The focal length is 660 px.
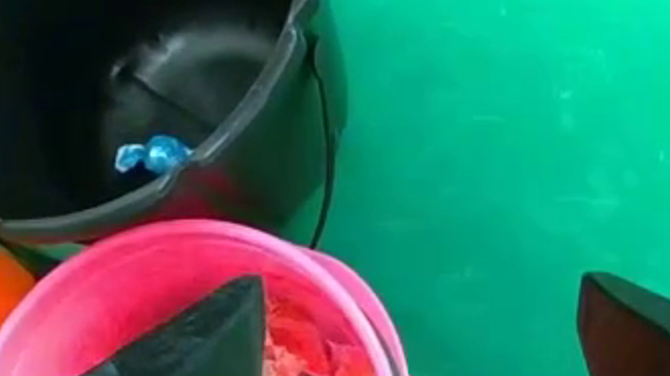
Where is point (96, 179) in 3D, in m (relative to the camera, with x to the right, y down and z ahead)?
(-0.123, -0.004, 0.348)

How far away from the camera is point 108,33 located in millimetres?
351

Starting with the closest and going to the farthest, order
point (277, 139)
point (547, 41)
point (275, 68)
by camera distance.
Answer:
1. point (275, 68)
2. point (277, 139)
3. point (547, 41)

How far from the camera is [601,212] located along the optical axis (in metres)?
0.309

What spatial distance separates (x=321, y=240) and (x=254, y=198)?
3.44 inches

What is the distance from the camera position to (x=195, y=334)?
0.271 feet

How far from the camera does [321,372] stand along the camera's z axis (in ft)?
0.767

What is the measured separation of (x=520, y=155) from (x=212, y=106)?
16.6cm

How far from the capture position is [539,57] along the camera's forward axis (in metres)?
0.338

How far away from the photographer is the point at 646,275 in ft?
0.972

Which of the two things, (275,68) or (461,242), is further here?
(461,242)

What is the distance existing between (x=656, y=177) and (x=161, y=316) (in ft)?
0.764

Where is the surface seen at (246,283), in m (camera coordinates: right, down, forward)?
(-0.014, 0.015, 0.103)

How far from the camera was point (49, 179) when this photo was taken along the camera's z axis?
32.1 centimetres

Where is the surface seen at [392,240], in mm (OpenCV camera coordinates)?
(29, 26, 328)

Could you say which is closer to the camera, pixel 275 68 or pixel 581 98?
pixel 275 68

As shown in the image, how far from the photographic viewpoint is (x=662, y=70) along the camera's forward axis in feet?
1.055

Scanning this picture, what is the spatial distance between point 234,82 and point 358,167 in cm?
8.3

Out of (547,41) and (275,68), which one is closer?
(275,68)

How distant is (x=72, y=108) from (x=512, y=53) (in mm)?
230

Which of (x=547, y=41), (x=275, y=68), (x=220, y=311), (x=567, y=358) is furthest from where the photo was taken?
(x=547, y=41)

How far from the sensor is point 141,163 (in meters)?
0.355

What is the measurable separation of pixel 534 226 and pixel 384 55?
4.81 inches
